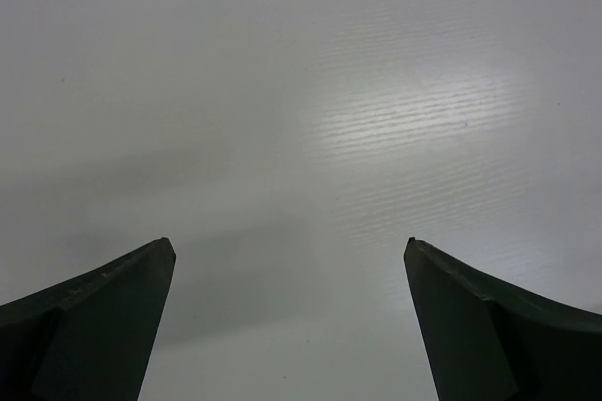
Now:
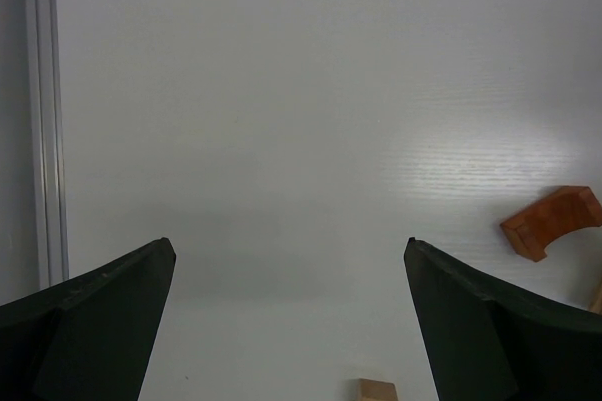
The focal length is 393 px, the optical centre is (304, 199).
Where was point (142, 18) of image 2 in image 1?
out of view
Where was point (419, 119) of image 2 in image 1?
[286, 38]
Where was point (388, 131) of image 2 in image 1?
[253, 59]
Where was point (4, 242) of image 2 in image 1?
out of view
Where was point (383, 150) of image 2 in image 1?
[252, 83]
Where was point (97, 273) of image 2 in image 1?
on the gripper
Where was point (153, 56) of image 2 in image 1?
out of view
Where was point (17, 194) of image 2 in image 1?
out of view
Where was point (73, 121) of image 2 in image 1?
out of view
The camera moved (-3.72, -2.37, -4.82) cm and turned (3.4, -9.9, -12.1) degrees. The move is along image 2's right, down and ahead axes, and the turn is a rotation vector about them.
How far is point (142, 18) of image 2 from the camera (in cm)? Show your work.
Same point in image 1: out of view, so can't triangulate
Depth: about 32.7 cm
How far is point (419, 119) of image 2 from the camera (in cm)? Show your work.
Same point in image 1: (286, 38)
Lens distortion: small
Corrected for the turn = (286, 38) rotated by (-3.4, 9.9, 12.1) degrees = (385, 69)
Disparity in y = 69 - 119 = -50 px
Pixels from centre = 69 - 199 = -130 px
Depth = (focal length * move down - pixels from centre * move ahead) / disparity = (393 * (-2.37) - (-130) * (-4.82)) / (-50) = (-931.41 - 626.6) / (-50) = -1558.01 / (-50) = 31.2 cm
